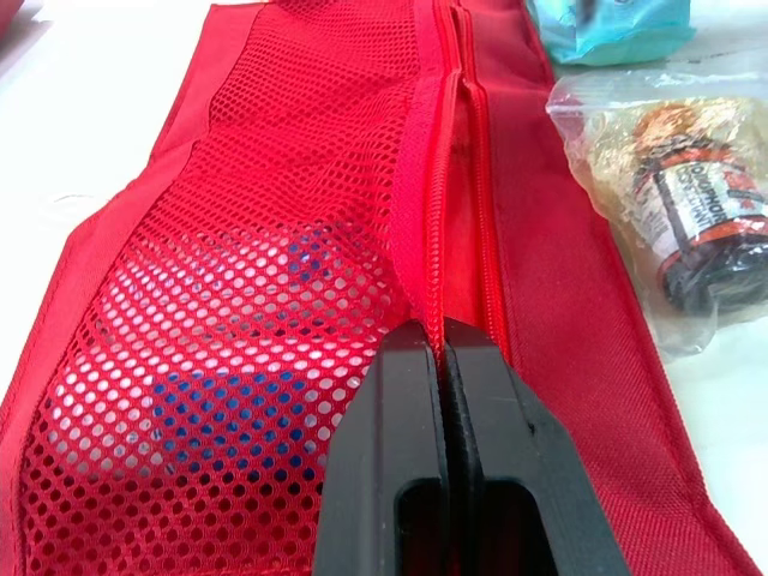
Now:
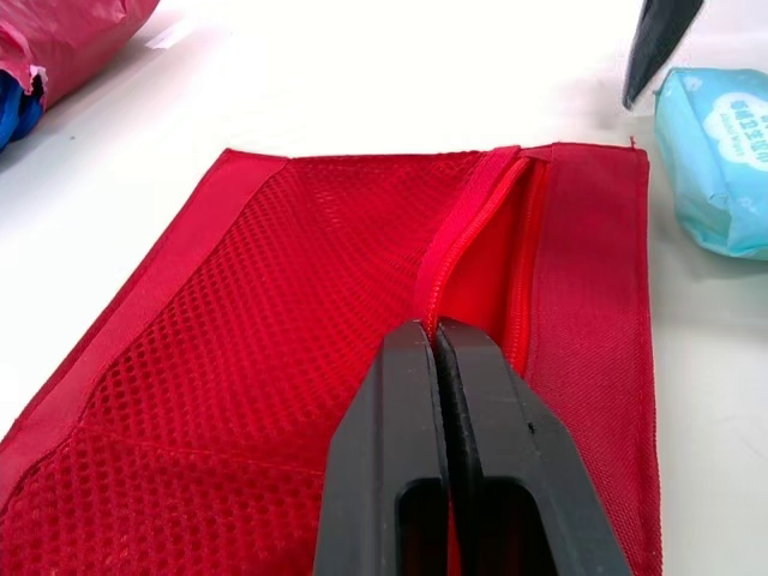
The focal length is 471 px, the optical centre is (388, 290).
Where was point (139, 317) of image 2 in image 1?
[147, 189]
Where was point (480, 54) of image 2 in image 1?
out of view
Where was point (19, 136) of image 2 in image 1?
out of view
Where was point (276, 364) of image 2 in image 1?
[280, 184]
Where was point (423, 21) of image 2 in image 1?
out of view
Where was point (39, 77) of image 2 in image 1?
out of view
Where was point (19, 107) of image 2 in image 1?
out of view
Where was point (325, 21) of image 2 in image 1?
out of view
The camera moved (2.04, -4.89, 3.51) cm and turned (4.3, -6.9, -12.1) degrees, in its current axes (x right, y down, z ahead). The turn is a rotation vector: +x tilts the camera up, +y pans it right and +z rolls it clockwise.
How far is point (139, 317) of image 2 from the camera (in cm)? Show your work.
Match in image 1: (147, 189)
Lens distortion: small
With the camera's turn undone = (147, 189) rotated by (-4.3, 6.9, 12.1) degrees = (238, 190)
Shift in y = 190 - 317 = -127 px
Pixels from centre = 190 - 290 = -100 px
Depth = (focal length · move down - pixels from centre · move ahead) / shift = (471 · (-4.89) - (-100) · 3.51) / (-127) = (-2303.19 - (-351)) / (-127) = -1952.19 / (-127) = 15.4 cm
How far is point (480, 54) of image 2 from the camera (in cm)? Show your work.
Match in image 1: out of view, so can't triangulate
Estimated depth ≈ 27.1 cm
